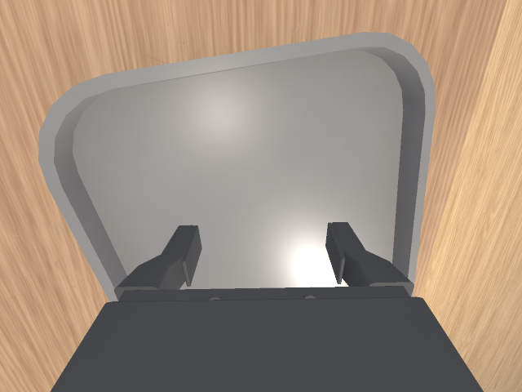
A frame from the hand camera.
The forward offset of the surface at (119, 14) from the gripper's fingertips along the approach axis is 1.8 in.
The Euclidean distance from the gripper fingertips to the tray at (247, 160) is 2.2 in.
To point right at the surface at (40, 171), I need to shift 5.2 in left and 1.0 in up.
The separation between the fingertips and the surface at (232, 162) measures 2.2 in.
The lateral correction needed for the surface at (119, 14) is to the left.
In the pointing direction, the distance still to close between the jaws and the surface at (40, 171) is 1.1 in.
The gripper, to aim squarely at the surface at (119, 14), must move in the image up.
